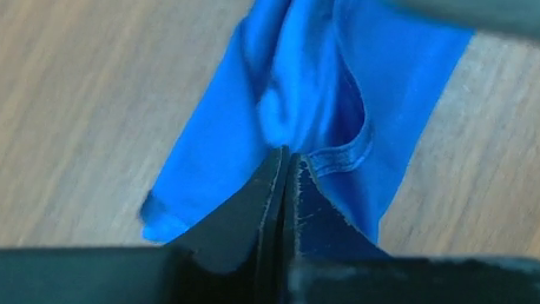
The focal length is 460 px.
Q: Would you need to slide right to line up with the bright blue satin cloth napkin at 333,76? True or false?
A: True
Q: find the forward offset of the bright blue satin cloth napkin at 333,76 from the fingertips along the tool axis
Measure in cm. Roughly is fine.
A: 4 centimeters forward.
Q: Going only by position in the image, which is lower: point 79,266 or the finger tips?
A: Point 79,266.
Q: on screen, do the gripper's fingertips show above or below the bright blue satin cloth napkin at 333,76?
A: Below.
